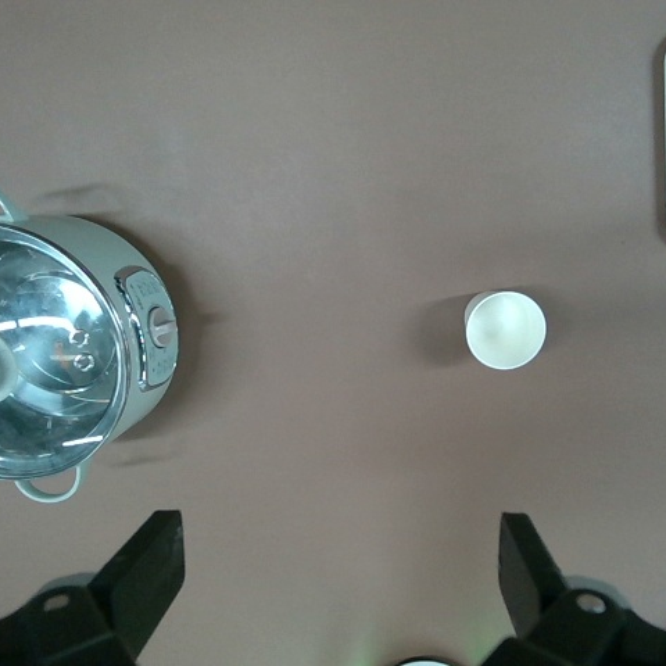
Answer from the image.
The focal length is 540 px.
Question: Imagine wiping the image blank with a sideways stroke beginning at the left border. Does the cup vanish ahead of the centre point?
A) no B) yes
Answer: A)

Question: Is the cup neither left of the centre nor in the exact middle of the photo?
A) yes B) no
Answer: A)

